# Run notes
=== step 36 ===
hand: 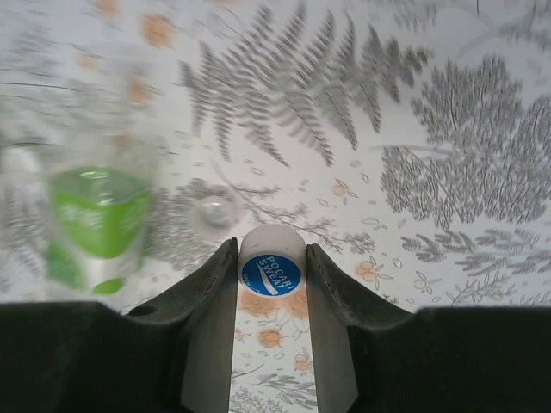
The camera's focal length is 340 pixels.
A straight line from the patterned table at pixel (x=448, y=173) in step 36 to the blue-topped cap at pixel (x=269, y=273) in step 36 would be 148 mm long.
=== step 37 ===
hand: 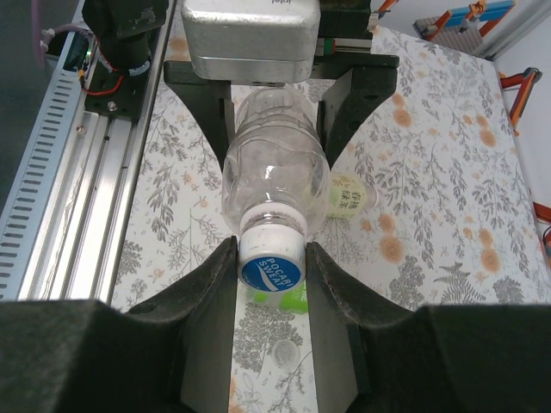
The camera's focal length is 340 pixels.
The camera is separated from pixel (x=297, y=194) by 166 mm.
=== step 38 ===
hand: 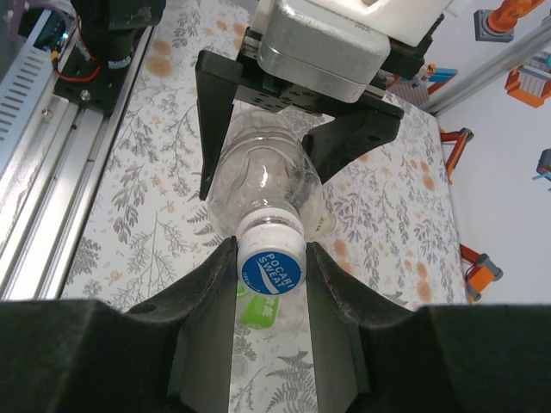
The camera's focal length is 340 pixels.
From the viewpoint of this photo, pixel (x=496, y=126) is 789 mm away.
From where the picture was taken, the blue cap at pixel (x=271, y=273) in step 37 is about 138 mm away.
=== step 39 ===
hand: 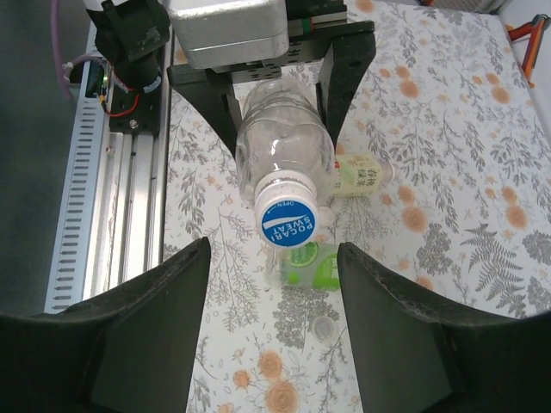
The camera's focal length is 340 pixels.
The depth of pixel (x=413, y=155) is 582 mm.
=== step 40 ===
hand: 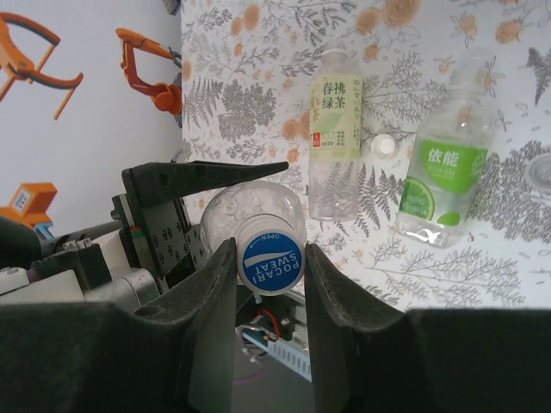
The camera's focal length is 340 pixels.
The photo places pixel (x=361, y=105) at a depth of 416 mm.
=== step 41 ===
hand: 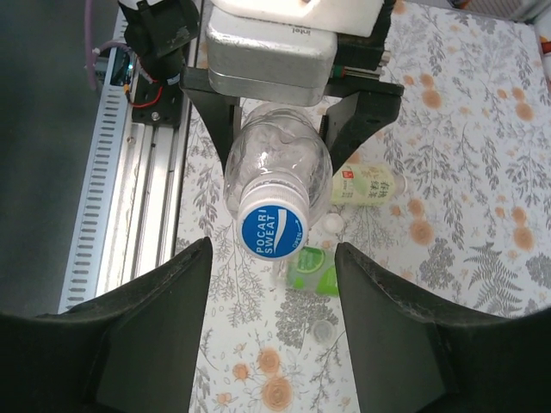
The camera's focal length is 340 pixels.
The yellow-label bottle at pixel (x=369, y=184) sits 488 mm from the camera.
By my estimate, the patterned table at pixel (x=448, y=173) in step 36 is 219 mm from the camera.
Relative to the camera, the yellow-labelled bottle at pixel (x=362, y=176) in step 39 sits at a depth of 483 mm.
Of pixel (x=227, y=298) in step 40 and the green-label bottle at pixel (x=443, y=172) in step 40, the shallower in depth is pixel (x=227, y=298) in step 40.
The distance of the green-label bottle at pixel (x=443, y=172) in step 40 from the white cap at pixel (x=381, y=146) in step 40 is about 108 mm.
